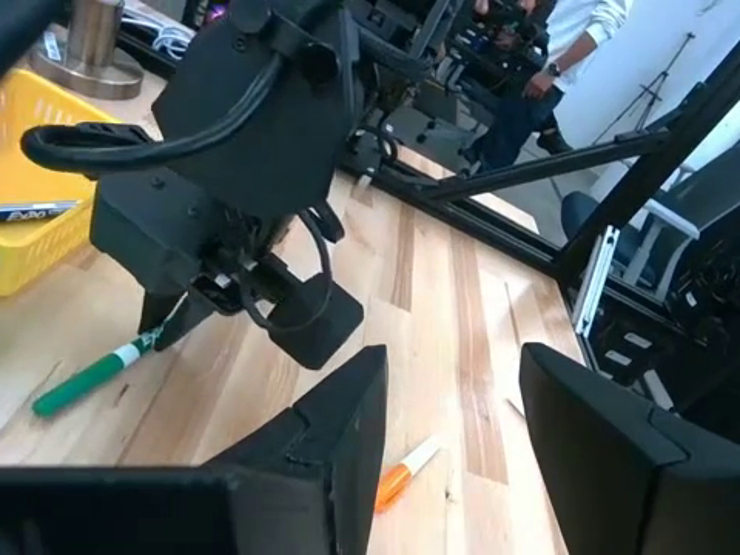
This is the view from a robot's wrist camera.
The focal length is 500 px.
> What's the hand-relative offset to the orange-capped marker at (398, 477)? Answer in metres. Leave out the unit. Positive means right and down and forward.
-0.021, 0.175, 0.166
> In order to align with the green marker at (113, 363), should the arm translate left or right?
left
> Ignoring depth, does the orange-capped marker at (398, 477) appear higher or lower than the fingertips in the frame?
lower
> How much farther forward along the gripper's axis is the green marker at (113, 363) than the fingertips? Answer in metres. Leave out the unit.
0.150
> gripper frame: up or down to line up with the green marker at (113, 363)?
down
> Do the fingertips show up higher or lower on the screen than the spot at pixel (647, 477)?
higher
